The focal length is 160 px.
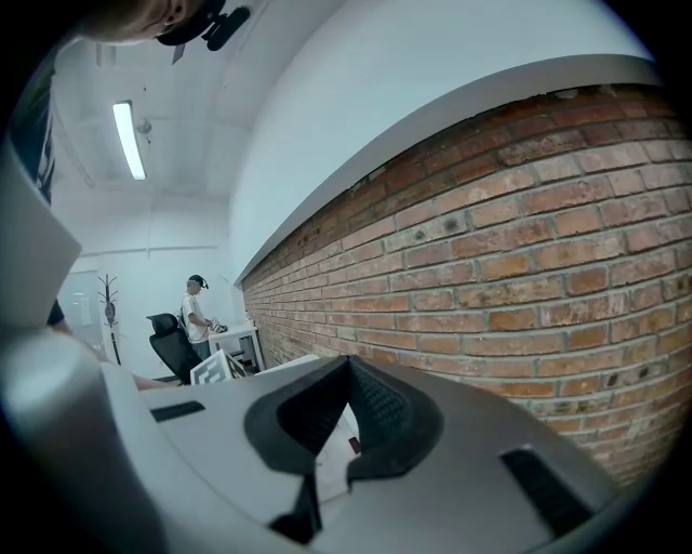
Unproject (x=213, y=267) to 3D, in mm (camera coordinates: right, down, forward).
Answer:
(-2356, -153, 2394)

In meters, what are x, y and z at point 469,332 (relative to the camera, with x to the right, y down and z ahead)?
(0.293, 0.135, 0.329)

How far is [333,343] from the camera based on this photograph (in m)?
0.720

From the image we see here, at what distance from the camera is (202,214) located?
7.680 ft

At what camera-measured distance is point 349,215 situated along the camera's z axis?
592 mm

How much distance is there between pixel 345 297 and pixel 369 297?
12.1 centimetres

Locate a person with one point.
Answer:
[198,315]

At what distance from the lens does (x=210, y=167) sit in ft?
6.008

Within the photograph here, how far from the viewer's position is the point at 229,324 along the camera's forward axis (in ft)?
7.880

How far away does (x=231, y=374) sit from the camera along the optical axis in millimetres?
169

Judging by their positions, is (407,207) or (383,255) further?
(383,255)

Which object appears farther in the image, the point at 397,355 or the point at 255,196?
the point at 255,196

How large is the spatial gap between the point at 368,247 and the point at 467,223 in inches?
12.03

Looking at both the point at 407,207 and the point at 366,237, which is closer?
the point at 407,207

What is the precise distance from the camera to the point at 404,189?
1.396 feet

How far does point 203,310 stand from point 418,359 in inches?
124.63

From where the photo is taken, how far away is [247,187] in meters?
1.358

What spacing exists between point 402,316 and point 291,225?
643 millimetres
